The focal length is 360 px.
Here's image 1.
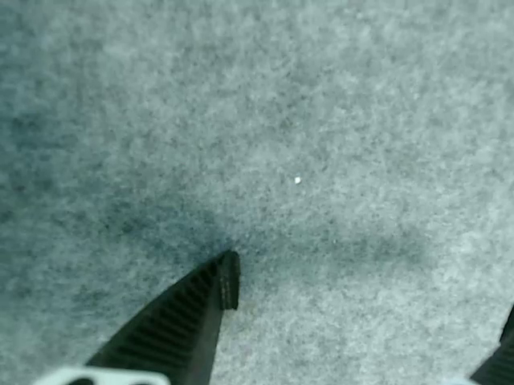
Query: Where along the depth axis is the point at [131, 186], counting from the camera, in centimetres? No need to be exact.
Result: 11cm
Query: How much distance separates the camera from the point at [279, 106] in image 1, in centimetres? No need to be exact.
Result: 11cm
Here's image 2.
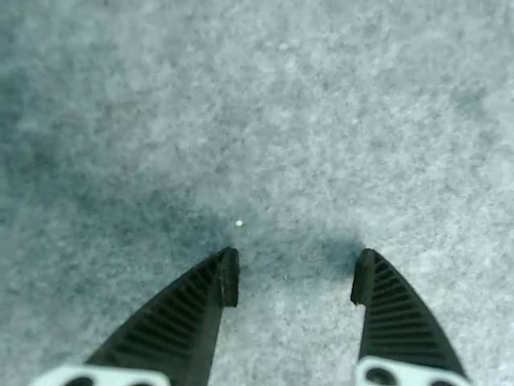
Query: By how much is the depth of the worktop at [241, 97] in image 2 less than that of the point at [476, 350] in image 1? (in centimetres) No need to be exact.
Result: 2cm
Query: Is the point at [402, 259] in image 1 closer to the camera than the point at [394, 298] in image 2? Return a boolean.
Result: false
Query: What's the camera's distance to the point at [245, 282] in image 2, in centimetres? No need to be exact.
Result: 12cm
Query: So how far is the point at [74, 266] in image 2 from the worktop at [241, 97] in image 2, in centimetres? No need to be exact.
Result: 7cm
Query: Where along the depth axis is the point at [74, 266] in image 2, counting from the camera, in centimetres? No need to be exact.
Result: 11cm
